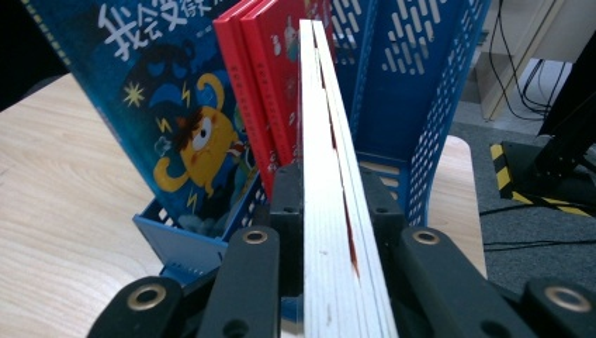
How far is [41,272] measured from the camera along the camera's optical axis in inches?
13.14

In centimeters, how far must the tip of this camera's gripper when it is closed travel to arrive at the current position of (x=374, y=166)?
34.1

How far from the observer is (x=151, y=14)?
0.742 feet

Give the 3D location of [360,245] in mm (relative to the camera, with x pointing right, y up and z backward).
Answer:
(14, -17, -69)

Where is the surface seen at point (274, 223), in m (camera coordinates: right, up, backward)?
(-0.006, -0.014, -0.078)

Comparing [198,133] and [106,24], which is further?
[198,133]

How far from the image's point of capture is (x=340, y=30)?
35.1cm

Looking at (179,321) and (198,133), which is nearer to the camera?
(179,321)

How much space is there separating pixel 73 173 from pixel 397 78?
1.525 ft

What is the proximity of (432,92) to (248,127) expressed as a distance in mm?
246

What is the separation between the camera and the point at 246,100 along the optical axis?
0.695ft

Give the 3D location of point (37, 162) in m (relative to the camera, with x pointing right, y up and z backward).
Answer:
(-0.391, 0.009, -0.455)

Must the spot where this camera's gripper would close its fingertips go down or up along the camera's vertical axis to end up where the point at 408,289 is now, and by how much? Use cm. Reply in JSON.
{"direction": "down", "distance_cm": 2.1}

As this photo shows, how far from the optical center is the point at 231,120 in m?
0.335

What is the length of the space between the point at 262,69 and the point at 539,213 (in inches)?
51.37

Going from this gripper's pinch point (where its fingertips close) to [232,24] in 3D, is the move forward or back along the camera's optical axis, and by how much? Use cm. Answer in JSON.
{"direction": "forward", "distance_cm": 6.9}

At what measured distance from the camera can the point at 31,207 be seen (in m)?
0.397

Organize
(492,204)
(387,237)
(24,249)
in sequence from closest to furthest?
1. (387,237)
2. (24,249)
3. (492,204)

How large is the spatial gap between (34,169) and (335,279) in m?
0.551

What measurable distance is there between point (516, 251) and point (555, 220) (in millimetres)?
231

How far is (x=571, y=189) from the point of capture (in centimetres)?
116.2

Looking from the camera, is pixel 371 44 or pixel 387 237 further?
pixel 371 44

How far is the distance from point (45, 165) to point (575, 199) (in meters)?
1.575

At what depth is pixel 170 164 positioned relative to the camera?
10.38 inches

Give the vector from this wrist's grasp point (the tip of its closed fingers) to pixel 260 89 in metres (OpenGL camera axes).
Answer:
(-0.034, 0.063, -0.103)

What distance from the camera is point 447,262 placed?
6.2cm

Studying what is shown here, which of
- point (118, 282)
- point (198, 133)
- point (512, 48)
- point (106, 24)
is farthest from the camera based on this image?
point (512, 48)
